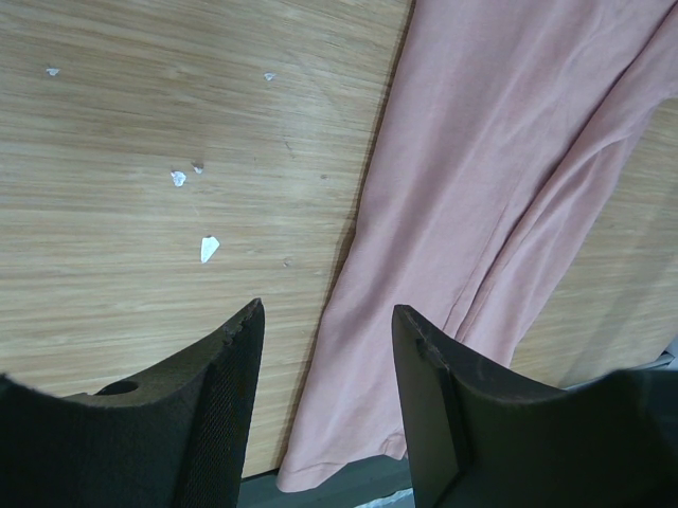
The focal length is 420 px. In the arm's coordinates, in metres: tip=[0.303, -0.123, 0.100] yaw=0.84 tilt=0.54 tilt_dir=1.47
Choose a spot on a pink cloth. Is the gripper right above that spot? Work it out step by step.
Pink cloth: pixel (523, 101)
Spot straight below the gripper: (257, 208)
Error right in the picture ≈ 0.165 m
Error up in the picture ≈ 0.042 m
Picture right, in the arm's axes = (cos(yaw), sin(yaw)) = (cos(0.84), sin(0.84)) = (0.667, 0.745)
Picture up, in the arm's axes = (-sin(yaw), cos(yaw)) = (-0.745, 0.667)
Move = error right × picture right + error up × picture up = 0.165 × (0.667, 0.745) + 0.042 × (-0.745, 0.667) = (0.079, 0.151) m
Target = tip + move = (0.303, -0.123) + (0.079, 0.151) = (0.382, 0.028) m
Length of the move = √(0.079² + 0.151²) = 0.170 m
Lined up (within 0.02 m)? 0.170 ≥ 0.02, so no
